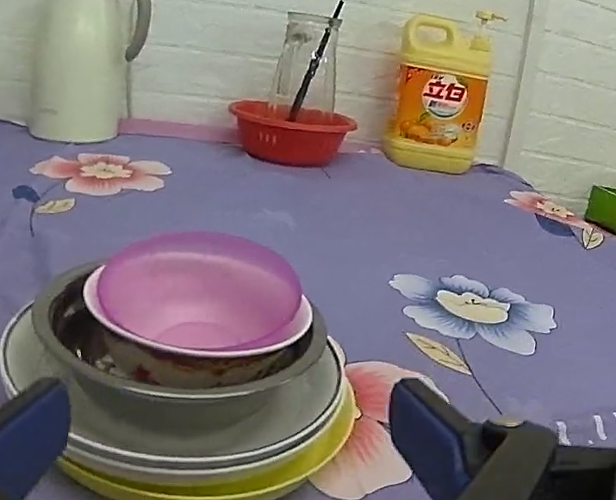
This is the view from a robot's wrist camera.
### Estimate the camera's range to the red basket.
82.8 cm.

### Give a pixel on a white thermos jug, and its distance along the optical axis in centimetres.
[87, 53], 78.2 cm

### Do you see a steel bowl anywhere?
Yes.

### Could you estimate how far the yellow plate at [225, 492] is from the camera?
25.8 cm.

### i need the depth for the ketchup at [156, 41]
No ketchup in this image.

